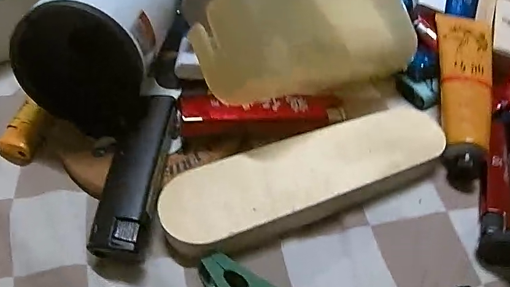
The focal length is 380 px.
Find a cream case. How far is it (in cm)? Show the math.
Pixel: (298, 175)
Opposite edges: (289, 138), (315, 220)
Size in the image = √((315 - 289)² + (220 - 138)²) = 86 px
Physical size ≈ 3.5 cm
Depth = focal length × physical size / size in the image = 380 × 3.5 / 86 = 15.5 cm
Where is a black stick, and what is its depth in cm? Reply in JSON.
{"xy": [135, 182], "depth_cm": 13.4}
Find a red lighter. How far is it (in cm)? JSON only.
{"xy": [501, 175], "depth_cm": 15.6}
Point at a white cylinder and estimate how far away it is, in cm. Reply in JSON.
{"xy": [107, 15], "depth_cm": 13.3}
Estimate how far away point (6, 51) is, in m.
0.201
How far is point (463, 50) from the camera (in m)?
0.177
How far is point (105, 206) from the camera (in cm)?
12.9
